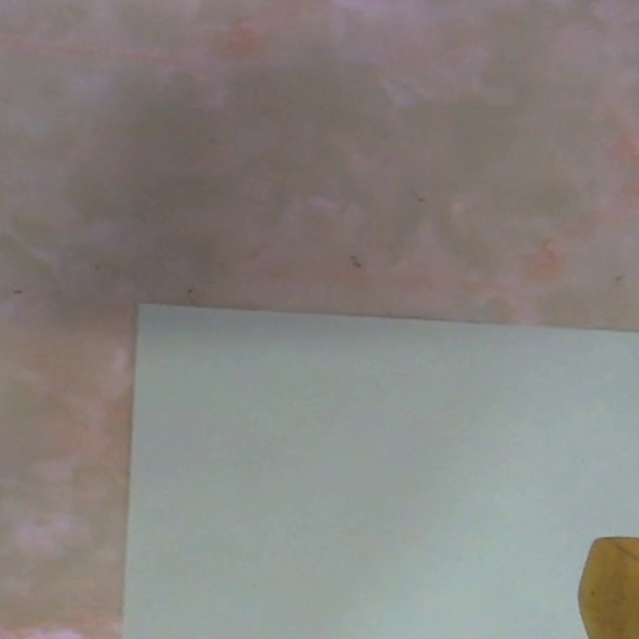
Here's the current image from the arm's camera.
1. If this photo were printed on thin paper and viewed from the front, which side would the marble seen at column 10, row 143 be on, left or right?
Left
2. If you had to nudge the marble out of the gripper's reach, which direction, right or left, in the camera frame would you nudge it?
Left
